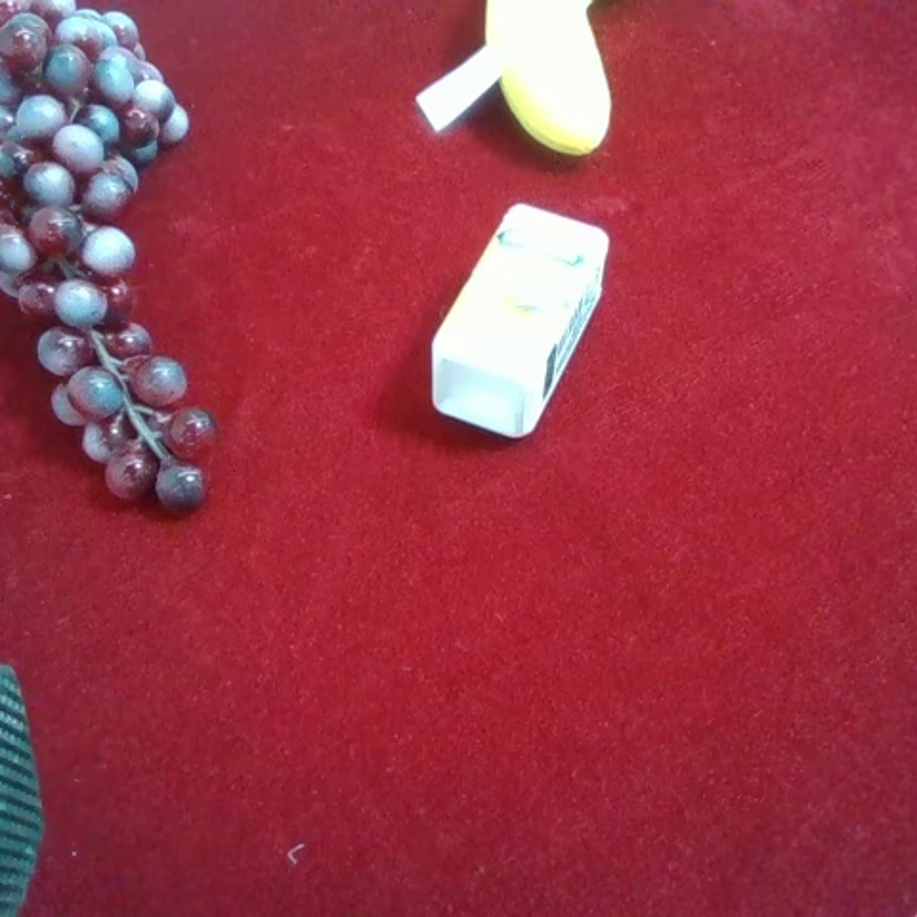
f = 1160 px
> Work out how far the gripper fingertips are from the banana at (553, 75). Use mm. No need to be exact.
440 millimetres
